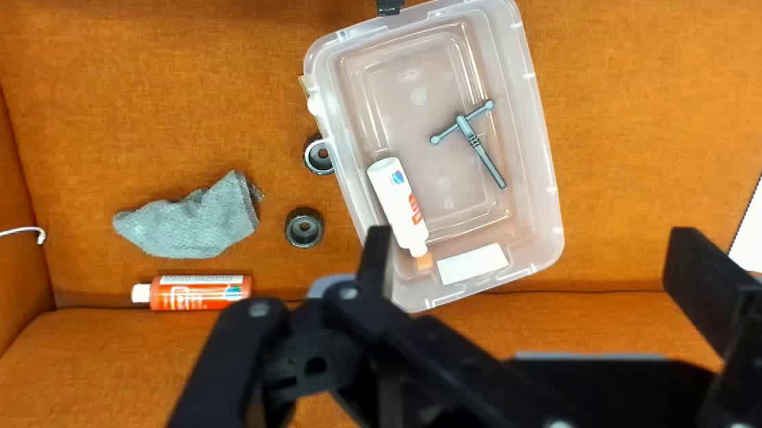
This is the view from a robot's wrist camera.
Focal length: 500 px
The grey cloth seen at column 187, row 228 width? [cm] 10.0 cm.
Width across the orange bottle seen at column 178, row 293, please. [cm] 5.4 cm.
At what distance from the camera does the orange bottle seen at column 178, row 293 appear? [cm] 78.9 cm.
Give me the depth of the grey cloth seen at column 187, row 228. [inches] 29.5 in.
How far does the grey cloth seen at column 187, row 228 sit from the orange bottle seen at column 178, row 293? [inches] 4.6 in.
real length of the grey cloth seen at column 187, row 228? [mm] 195 mm.
